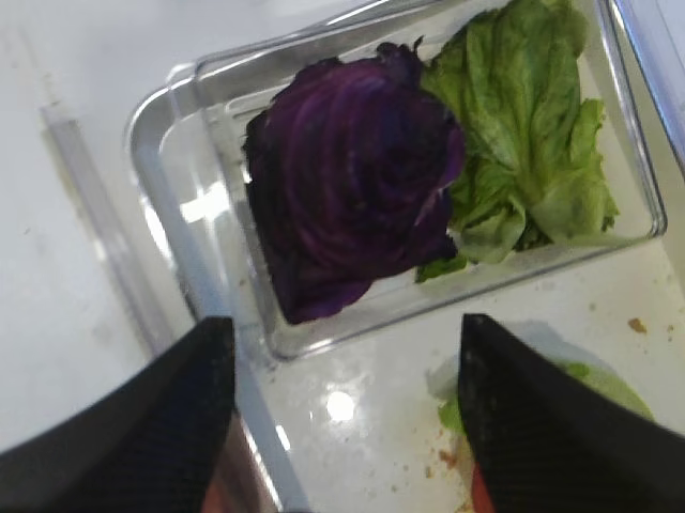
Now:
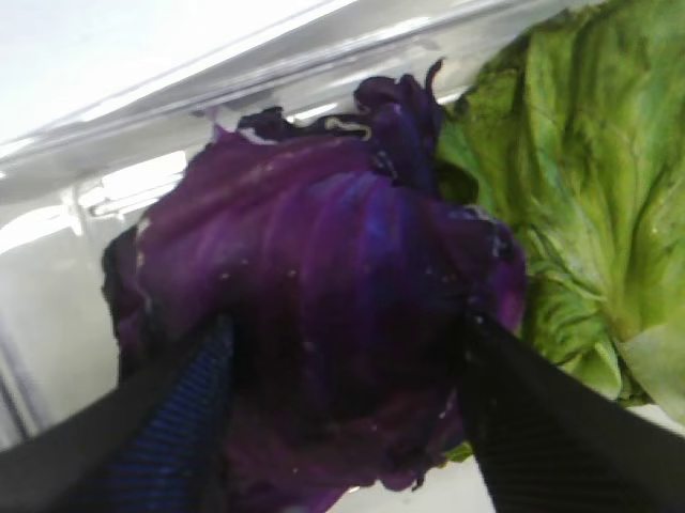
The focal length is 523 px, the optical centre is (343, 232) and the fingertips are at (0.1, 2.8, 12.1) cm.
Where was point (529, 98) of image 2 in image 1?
[468, 57]
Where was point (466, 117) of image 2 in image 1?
[436, 72]
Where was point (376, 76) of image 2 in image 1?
[387, 42]
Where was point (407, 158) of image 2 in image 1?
[402, 81]
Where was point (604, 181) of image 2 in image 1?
[510, 102]
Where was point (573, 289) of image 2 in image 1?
[496, 164]
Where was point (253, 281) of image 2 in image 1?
[324, 130]
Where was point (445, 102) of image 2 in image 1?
[424, 61]
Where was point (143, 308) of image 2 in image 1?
[267, 149]
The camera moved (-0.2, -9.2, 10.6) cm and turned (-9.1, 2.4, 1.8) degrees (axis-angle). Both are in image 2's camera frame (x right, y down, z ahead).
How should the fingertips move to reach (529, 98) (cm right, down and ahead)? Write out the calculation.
Match in image 1: (468, 57)
Lens distortion: small
With the camera's turn undone = (468, 57) rotated by (9.1, -2.4, -1.8) degrees = (446, -43)
Shift in y = -43 - 98 = -141 px
Pixels from centre = -43 - 232 = -275 px
Depth = (focal length * move down - pixels from centre * move ahead) / shift = (523 * (-9.2) - (-275) * 10.6) / (-141) = (-4811.6 - (-2915)) / (-141) = -1896.6 / (-141) = 13.5 cm
Right of the camera = (x - centre x) * depth / focal length = (529 - 343) * 13.5 / 523 = 4.8 cm
Down from the camera = (y - centre y) * depth / focal length = (98 - 232) * 13.5 / 523 = -3.5 cm
Offset = (right, down, depth) - fingertips = (4.8, -3.5, 13.5) - (0.1, 2.8, 12.1) = (4.7, -6.3, 1.4) cm
If I closed now, would that point be between the fingertips? no
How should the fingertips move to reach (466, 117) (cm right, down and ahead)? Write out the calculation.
Match in image 1: (436, 72)
Lens distortion: small
With the camera's turn undone = (436, 72) rotated by (9.1, -2.4, -1.8) degrees = (412, -26)
Shift in y = -26 - 117 = -143 px
Pixels from centre = -26 - 232 = -258 px
Depth = (focal length * move down - pixels from centre * move ahead) / shift = (523 * (-9.2) - (-258) * 10.6) / (-143) = (-4811.6 - (-2734.8)) / (-143) = -2076.8 / (-143) = 14.5 cm
Right of the camera = (x - centre x) * depth / focal length = (466 - 343) * 14.5 / 523 = 3.4 cm
Down from the camera = (y - centre y) * depth / focal length = (117 - 232) * 14.5 / 523 = -3.2 cm
Offset = (right, down, depth) - fingertips = (3.4, -3.2, 14.5) - (0.1, 2.8, 12.1) = (3.3, -6.0, 2.4) cm
If I closed now, would that point be between the fingertips? no
